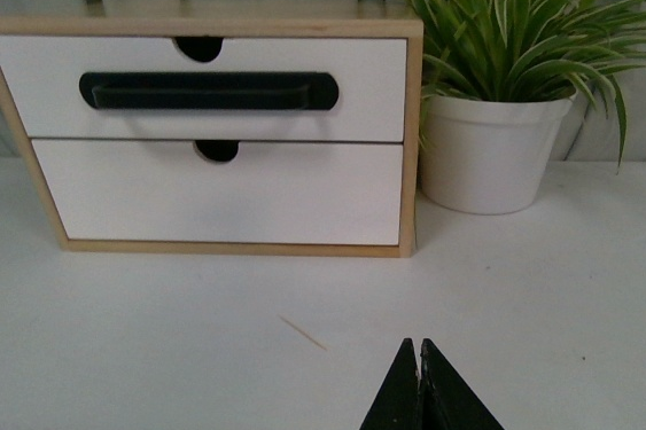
Q: Distance from the end of the fingers to the potted plant, please. Tell me briefly.
A: approx 444 millimetres
